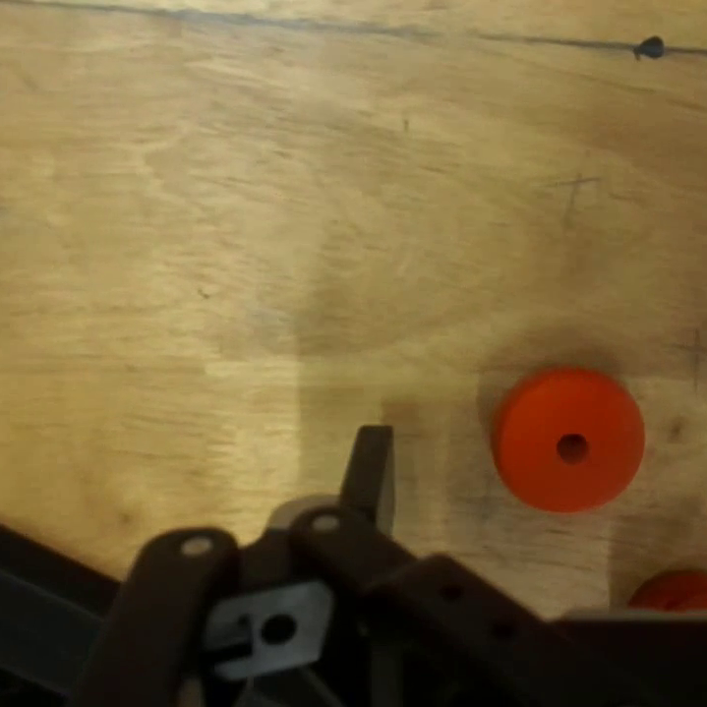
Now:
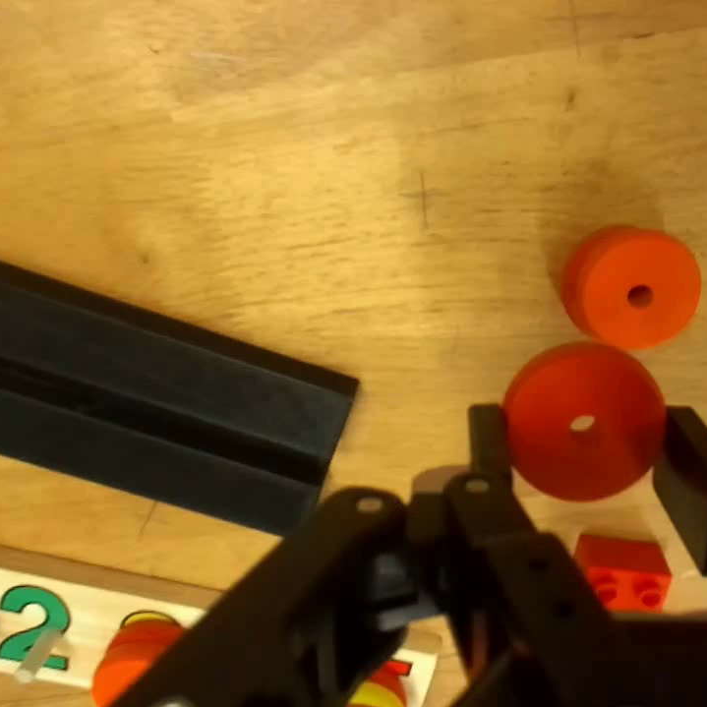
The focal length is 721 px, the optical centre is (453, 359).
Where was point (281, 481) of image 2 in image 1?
out of view
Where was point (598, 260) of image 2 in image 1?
hidden
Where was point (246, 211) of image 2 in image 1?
[268, 486]
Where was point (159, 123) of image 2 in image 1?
[187, 373]
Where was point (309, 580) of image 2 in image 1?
on the gripper
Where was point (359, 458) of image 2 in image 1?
out of view
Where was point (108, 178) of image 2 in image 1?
[105, 422]
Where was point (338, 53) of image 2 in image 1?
[424, 337]
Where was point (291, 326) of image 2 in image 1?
hidden
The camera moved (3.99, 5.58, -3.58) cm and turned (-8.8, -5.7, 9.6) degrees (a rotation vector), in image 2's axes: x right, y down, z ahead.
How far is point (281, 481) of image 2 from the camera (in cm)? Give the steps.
Same point in image 1: out of view, so can't triangulate
Estimated depth ≈ 24.9 cm
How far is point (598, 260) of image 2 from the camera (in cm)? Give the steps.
Same point in image 1: hidden, so can't triangulate
Estimated depth ≈ 20.6 cm
